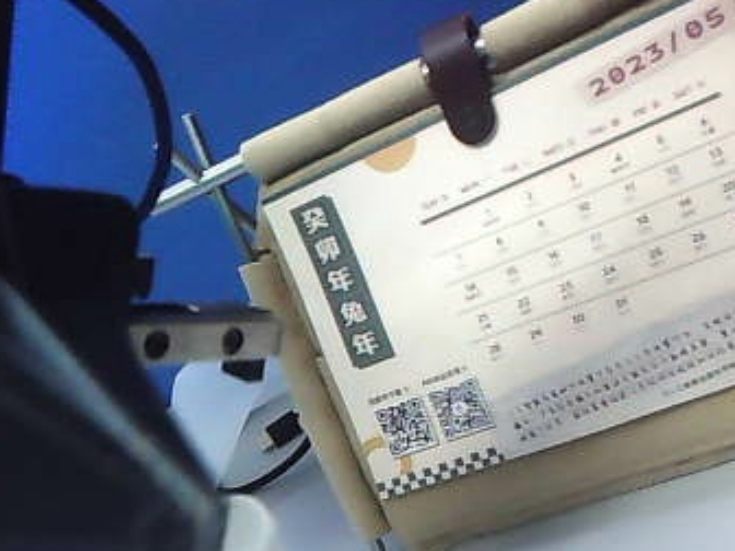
Query: From this vantage point, how far off is the point at (381, 436)?
Result: about 34.5 centimeters
Query: Compared with the point at (289, 81), is the point at (565, 22) closer to the camera? True or false?
Result: true
Query: Please report the distance between the lens and the point at (421, 92).
Result: about 32.6 centimeters
Query: How far would I have to move to get from the point at (381, 436) to the point at (289, 81) in a straight line?
Result: about 23.9 centimeters
